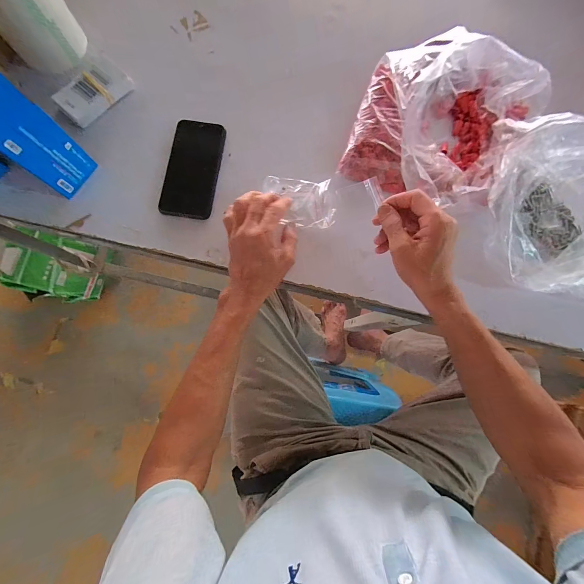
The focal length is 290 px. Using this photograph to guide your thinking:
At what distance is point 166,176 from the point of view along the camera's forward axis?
1.433 ft

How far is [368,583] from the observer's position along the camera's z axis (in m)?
0.21

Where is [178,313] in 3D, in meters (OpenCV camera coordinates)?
(-0.488, 0.093, 1.227)

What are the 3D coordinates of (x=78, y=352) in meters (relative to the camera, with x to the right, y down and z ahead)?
(-0.876, 0.246, 1.173)

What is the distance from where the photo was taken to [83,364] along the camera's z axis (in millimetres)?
1171

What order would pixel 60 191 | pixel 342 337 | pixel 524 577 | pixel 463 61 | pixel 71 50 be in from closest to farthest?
1. pixel 524 577
2. pixel 463 61
3. pixel 60 191
4. pixel 71 50
5. pixel 342 337

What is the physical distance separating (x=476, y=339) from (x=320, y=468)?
0.26m

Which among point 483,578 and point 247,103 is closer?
point 483,578

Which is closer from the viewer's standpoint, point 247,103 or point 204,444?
point 204,444

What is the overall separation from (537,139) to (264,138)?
15.15 inches

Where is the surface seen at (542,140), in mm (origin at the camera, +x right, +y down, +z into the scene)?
(336, -203, 384)

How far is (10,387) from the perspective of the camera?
44.72 inches

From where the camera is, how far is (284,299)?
63.9 cm

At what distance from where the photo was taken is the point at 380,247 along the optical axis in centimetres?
37.8

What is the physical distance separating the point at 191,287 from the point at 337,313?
550 millimetres

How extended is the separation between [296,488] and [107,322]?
1.14 m

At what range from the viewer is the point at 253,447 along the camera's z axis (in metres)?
0.49

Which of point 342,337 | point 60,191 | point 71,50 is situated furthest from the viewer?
point 342,337

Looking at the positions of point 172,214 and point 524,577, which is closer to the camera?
point 524,577

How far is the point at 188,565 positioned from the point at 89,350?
121.2 cm

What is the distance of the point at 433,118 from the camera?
0.47 meters

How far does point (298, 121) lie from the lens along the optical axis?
0.47 metres

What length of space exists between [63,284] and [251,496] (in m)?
1.04
